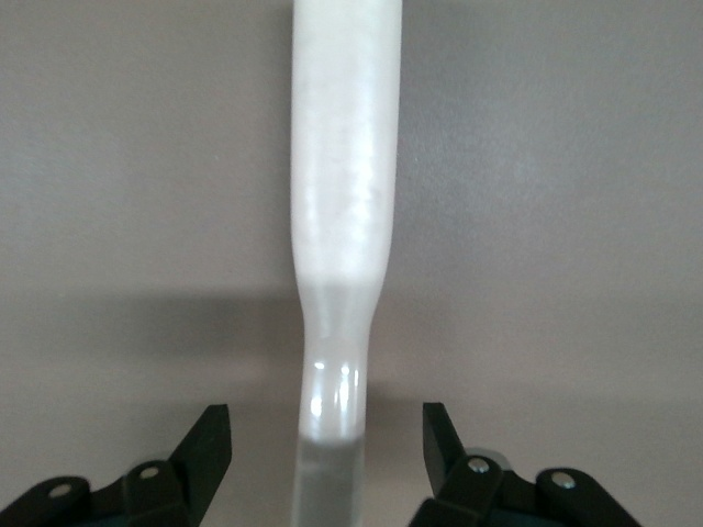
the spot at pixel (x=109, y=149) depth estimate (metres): 0.187
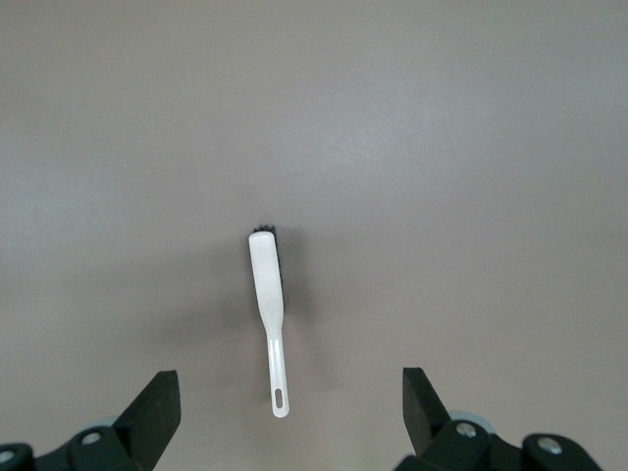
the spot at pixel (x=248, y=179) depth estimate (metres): 0.595
